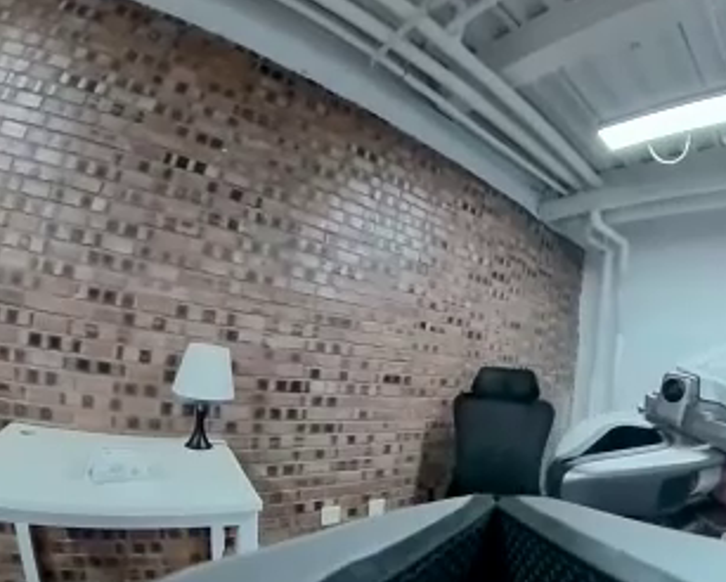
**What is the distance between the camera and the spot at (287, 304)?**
1.52m

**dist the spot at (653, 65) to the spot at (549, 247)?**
1.48m

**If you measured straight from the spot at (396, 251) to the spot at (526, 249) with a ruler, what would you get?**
1.12m

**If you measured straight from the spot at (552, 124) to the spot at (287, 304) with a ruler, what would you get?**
2.09m

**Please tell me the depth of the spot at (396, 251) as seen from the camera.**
1.80m

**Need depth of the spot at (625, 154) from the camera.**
2.18m

